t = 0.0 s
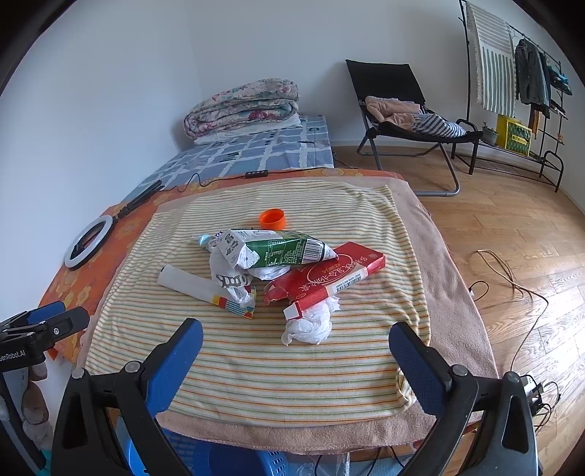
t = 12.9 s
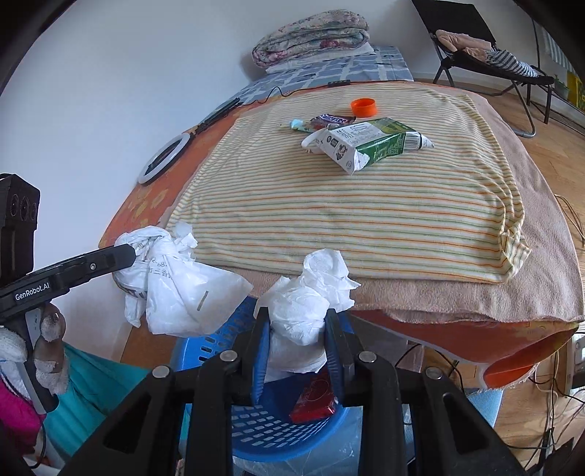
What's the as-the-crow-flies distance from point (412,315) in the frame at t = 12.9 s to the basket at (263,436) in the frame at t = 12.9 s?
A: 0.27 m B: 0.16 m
A: 0.27 m
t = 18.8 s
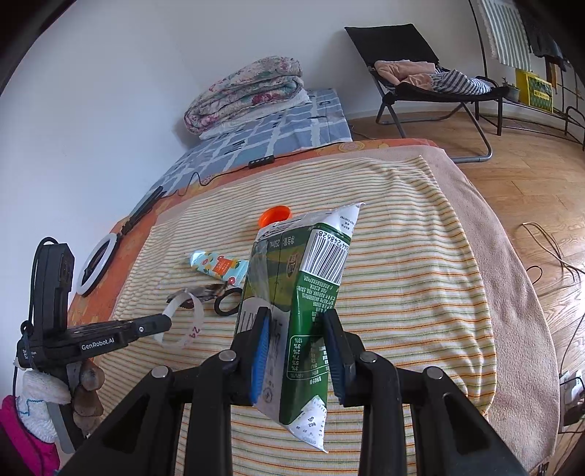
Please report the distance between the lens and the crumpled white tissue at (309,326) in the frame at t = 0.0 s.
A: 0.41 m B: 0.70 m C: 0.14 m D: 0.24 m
D: 0.24 m
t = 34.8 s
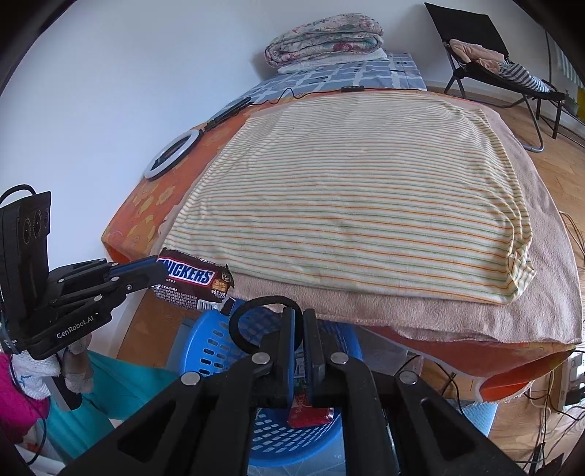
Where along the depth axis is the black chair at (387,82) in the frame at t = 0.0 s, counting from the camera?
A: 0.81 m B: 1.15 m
B: 1.15 m
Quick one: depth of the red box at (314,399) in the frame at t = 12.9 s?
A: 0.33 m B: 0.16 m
A: 0.33 m
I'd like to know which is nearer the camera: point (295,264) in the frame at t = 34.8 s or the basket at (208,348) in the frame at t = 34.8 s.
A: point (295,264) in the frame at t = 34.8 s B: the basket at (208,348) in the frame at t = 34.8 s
A: point (295,264) in the frame at t = 34.8 s
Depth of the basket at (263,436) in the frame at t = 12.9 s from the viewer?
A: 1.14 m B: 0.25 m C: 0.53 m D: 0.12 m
B: 0.25 m
